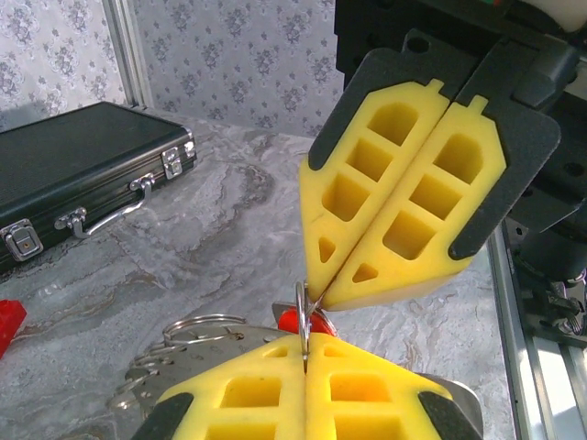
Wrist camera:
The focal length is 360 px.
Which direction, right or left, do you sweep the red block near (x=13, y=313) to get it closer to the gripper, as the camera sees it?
Right.
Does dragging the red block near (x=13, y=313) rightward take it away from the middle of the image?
No.
